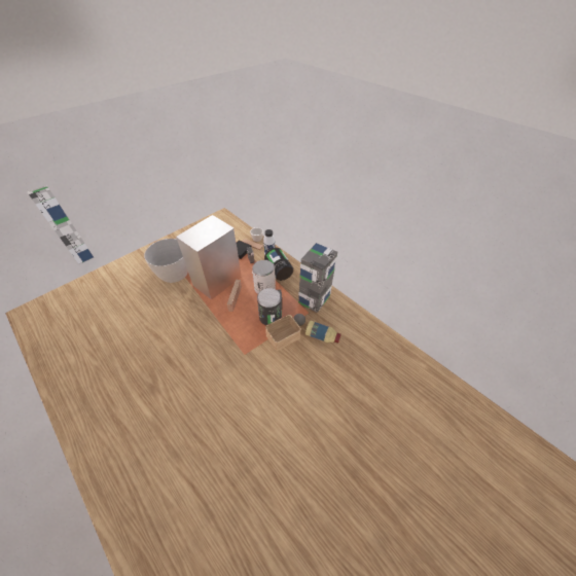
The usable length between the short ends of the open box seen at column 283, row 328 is 8.7 cm.
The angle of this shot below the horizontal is 49°.
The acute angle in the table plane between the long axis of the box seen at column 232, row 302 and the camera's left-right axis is 81°.
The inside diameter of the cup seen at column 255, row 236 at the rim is 4.8 cm.
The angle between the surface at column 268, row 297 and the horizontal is 0°.
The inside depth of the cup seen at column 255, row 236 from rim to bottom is 3.5 cm.
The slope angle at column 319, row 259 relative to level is 1°.
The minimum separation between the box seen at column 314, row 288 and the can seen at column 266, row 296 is 7.5 cm.
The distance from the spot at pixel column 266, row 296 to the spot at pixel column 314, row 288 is 14.9 cm.
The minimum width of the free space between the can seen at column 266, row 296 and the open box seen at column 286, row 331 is 1.2 cm.
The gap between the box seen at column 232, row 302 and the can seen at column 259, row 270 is 4.7 cm.
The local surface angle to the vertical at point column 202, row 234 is 90°.
